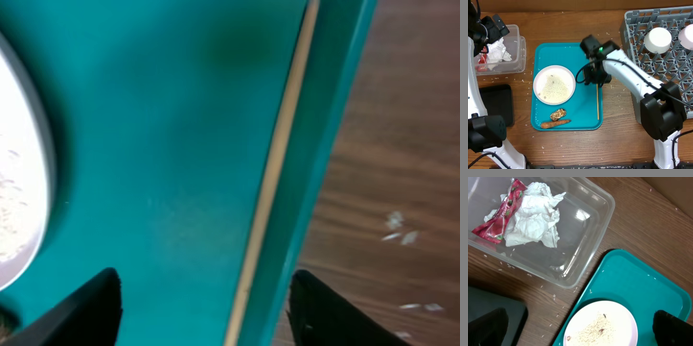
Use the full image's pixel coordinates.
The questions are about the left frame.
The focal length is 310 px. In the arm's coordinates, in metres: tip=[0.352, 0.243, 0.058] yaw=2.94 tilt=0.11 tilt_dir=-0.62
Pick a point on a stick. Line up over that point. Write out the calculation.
Stick: at (272, 181)
Going straight down, the gripper lands at: (218, 194)
Offset right in the image ~ 0.026 m
Offset up in the image ~ 0.009 m
Image right, in the arm's axes = (cos(yaw), sin(yaw)) = (cos(2.94), sin(2.94)) = (-0.980, 0.200)
Image up, in the arm's axes = (-sin(yaw), cos(yaw)) = (-0.200, -0.980)
Move = offset right * image right + offset up * image up = 0.026 * (-0.980, 0.200) + 0.009 * (-0.200, -0.980) = (-0.027, -0.004) m
Target = tip + move = (0.352, 0.243) + (-0.027, -0.004) = (0.325, 0.239) m
Distance to move = sqrt((-0.027)**2 + (-0.004)**2) = 0.027 m
Lined up before moving (within 0.02 m)? 0.027 >= 0.02, so no
